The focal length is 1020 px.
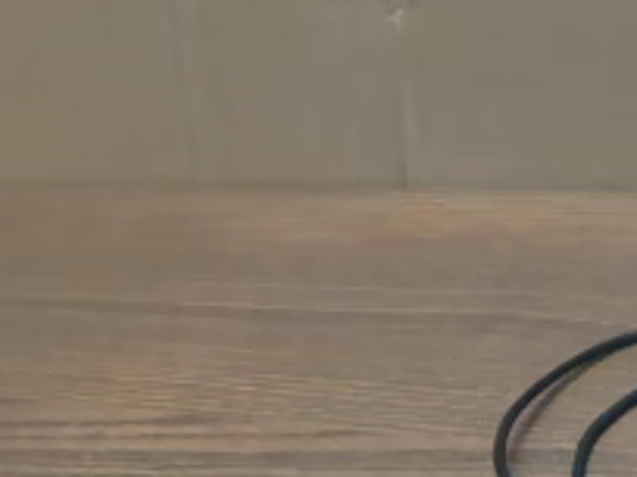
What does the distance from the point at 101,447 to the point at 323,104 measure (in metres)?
0.296

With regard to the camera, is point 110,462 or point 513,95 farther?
point 513,95

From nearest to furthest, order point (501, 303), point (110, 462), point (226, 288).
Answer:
1. point (110, 462)
2. point (501, 303)
3. point (226, 288)

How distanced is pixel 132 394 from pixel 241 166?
253mm

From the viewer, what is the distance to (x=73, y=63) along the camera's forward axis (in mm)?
706

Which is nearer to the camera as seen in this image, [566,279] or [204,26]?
[566,279]

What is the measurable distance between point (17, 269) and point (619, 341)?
0.360 meters

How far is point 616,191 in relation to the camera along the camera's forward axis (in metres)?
0.616

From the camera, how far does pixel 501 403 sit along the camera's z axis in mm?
438

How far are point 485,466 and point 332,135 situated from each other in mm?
314

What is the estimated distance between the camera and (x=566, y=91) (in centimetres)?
60.7

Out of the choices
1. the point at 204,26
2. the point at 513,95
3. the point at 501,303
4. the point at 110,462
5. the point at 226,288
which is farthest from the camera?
the point at 204,26

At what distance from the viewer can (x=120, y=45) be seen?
0.688m

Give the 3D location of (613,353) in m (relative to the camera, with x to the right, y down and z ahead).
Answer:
(0.135, 0.053, 0.462)

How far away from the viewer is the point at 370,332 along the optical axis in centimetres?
50.6

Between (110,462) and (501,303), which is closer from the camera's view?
(110,462)

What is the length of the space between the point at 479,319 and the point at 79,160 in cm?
35.8

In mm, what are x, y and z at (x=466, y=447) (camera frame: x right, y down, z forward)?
(61, 85, 414)

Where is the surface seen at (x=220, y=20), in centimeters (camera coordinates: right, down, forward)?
(-6.3, -14.2, 65.8)

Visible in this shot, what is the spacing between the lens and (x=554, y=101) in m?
0.612

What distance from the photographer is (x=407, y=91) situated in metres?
0.638

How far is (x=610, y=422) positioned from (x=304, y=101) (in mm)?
325

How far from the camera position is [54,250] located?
640mm
